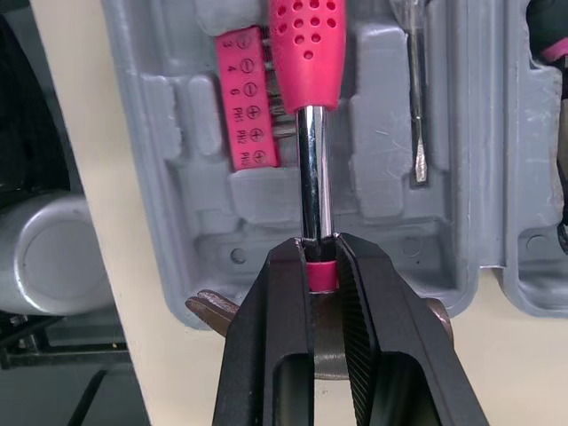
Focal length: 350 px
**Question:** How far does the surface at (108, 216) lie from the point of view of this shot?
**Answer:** 16.0 cm

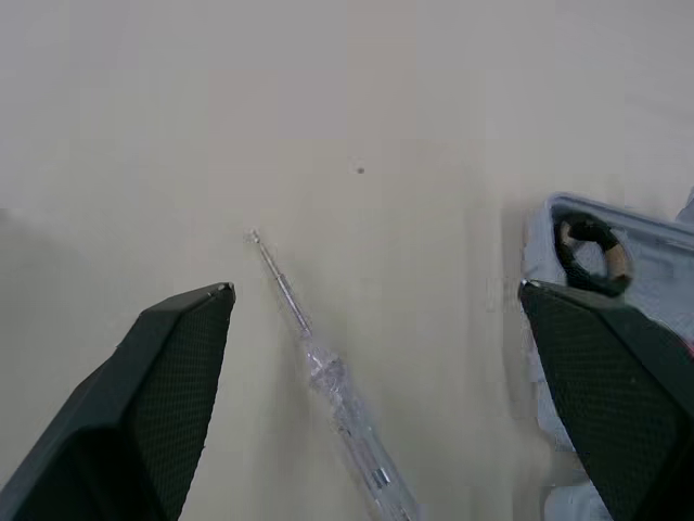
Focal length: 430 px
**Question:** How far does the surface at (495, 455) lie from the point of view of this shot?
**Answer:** 17.2 cm

